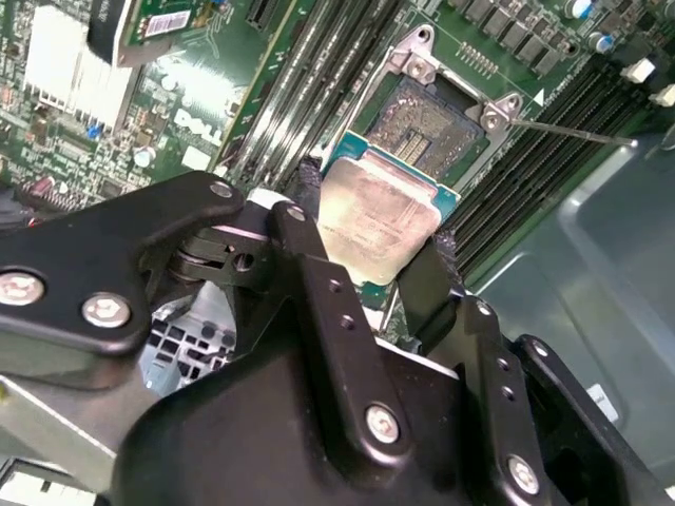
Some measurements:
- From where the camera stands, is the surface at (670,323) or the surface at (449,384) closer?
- the surface at (449,384)
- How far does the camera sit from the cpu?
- 0.142 m
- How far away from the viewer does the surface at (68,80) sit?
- 0.199 m
